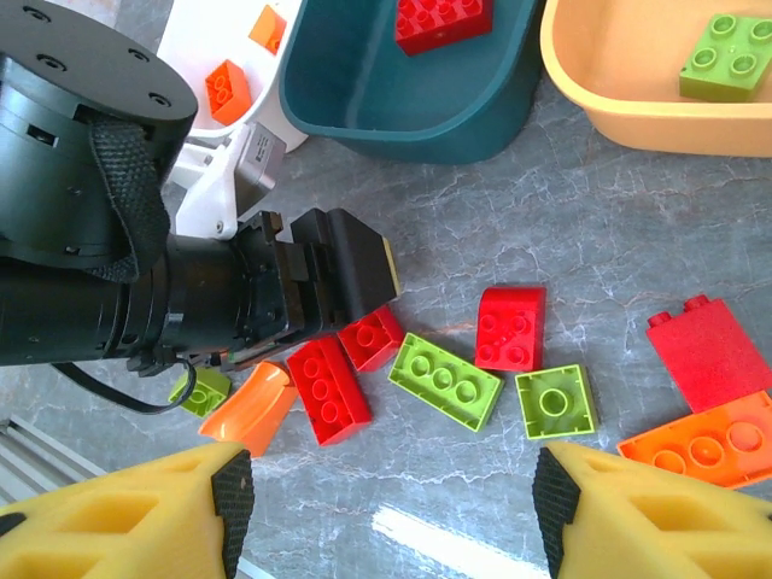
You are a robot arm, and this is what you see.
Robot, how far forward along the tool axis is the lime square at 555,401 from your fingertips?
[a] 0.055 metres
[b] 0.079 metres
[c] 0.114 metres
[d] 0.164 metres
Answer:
c
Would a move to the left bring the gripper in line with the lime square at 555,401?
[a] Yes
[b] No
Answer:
b
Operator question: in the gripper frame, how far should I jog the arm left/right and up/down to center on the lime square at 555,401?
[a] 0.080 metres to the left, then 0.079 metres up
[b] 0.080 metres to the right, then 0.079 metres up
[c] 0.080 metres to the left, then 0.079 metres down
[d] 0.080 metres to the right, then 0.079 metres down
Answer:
d
